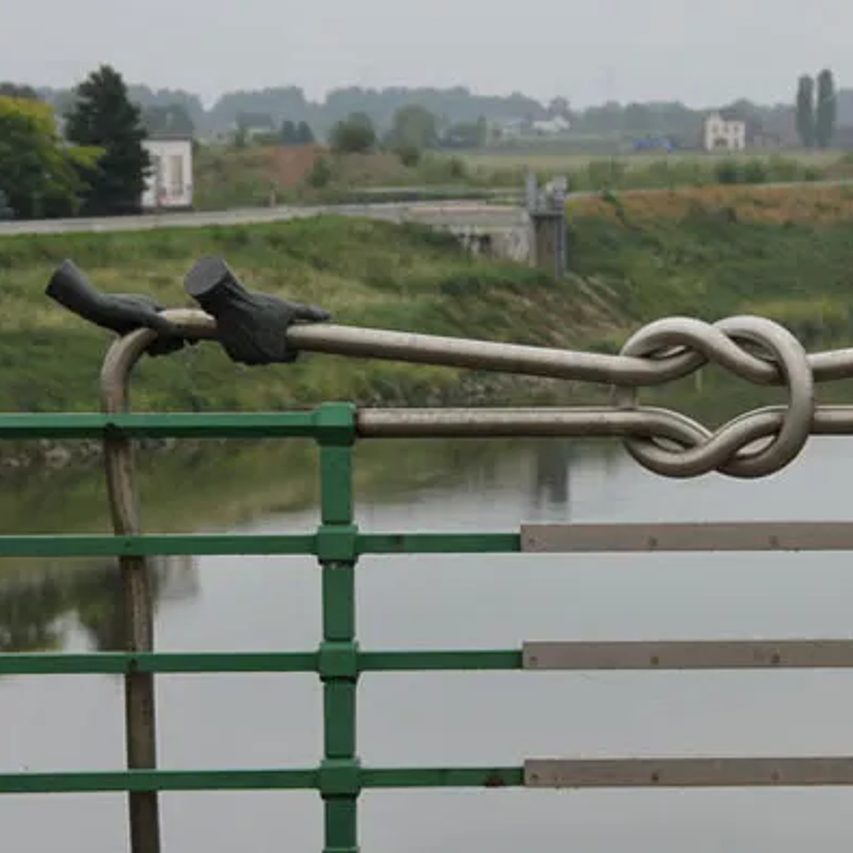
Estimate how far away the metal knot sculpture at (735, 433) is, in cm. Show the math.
Edges: (619, 355), (807, 355)
Physical span ≈ 33.9 cm
Apparent span = 807 - 619 = 188 px
Focal length ≈ 2940 px
Distance = focal length × physical span / apparent span = 2940 × 33.9 / 188 = 530.1 cm
